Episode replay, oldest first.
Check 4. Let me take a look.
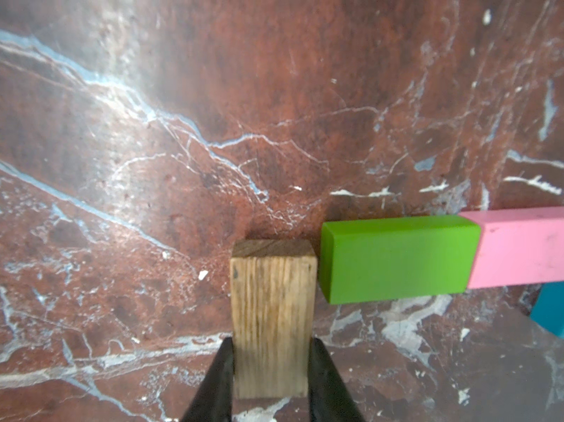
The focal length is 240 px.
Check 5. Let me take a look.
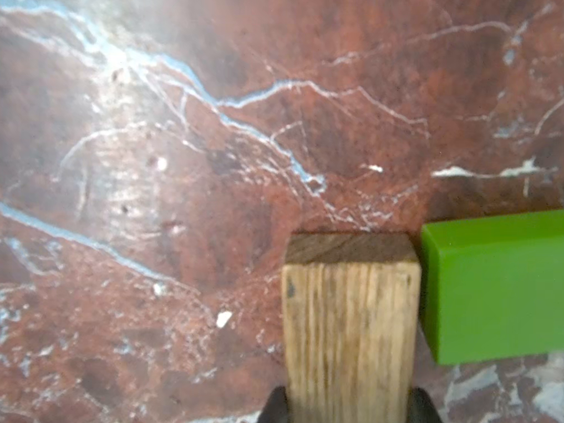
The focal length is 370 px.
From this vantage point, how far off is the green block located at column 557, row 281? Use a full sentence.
The z-distance from the camera to the green block located at column 557, row 281 is 7.5 centimetres.
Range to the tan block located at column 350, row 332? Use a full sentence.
In this image, the depth of the tan block located at column 350, row 332 is roughly 8.2 centimetres.
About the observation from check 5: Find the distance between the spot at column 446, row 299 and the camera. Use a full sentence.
Along the camera's viewing axis, the spot at column 446, row 299 is 7.9 centimetres out.
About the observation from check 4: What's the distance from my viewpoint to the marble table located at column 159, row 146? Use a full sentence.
The depth at the marble table located at column 159, row 146 is 8.4 centimetres.
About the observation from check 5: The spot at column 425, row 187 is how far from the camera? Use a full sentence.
The camera sees the spot at column 425, row 187 at a depth of 8.6 centimetres.
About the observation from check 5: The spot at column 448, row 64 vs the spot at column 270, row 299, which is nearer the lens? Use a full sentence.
In the depth comparison of the spot at column 448, row 64 and the spot at column 270, row 299, the closer one is the spot at column 448, row 64.
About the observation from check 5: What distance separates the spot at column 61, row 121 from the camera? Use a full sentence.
The spot at column 61, row 121 lies at roughly 8.8 centimetres from the camera.
